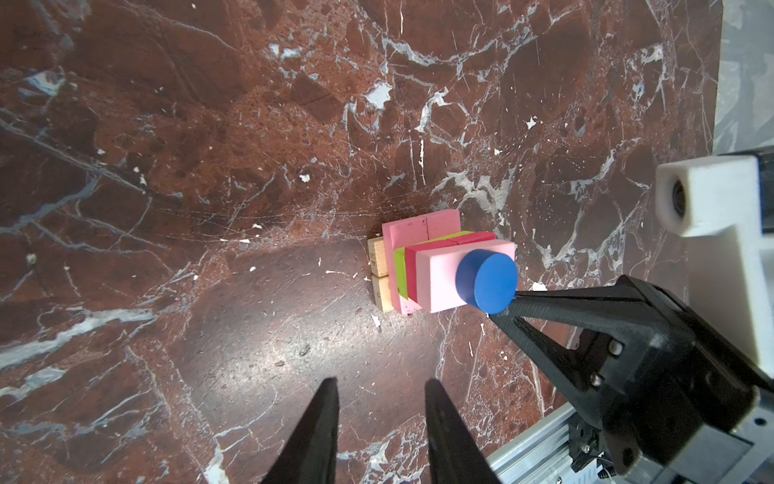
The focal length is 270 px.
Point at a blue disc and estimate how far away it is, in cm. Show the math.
Location: (487, 273)
Edge pixels: (458, 265), (514, 293)
Apparent span = √((514 - 458)² + (293 - 265)²) = 63 px
Physical span ≈ 3.3 cm
Distance from the camera = focal length × physical span / apparent span = 270 × 3.3 / 63 = 14.1 cm
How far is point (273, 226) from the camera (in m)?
0.177
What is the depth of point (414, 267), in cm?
15.8
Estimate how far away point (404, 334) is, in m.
0.228
